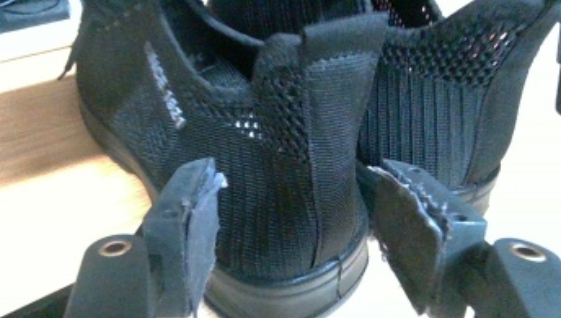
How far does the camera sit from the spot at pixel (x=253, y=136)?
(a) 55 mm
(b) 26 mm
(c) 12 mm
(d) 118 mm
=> d
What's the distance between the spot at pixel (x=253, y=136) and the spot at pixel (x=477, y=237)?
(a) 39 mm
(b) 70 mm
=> b
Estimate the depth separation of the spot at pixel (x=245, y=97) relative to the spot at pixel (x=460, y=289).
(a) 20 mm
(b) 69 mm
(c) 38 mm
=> c
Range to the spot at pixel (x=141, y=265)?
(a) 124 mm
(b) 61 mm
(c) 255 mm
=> b
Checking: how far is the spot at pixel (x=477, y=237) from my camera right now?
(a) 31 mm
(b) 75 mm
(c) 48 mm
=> b
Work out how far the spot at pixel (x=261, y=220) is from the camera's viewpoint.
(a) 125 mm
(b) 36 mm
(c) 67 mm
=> a
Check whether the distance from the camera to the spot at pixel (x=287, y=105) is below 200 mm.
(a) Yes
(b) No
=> a
